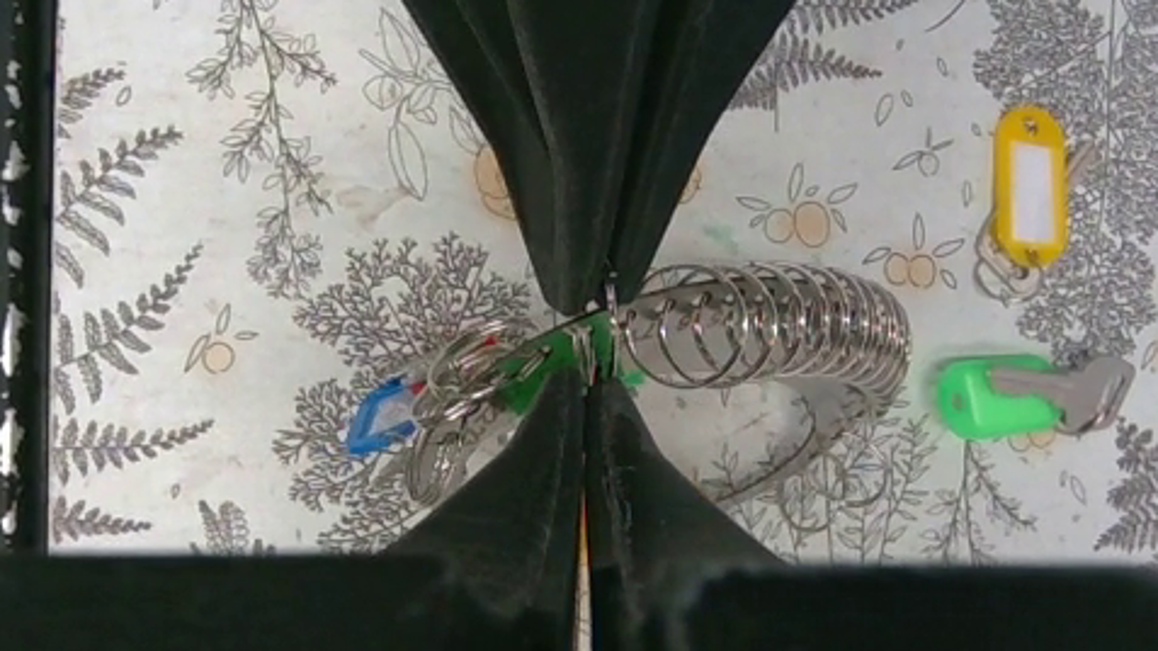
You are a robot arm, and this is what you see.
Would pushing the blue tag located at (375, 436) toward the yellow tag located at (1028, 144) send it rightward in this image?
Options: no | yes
yes
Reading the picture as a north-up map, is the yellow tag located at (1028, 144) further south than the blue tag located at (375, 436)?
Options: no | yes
no
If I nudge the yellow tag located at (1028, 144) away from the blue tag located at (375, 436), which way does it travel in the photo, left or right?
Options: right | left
right
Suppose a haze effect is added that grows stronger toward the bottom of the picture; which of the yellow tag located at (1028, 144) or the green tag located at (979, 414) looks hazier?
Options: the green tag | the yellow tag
the green tag
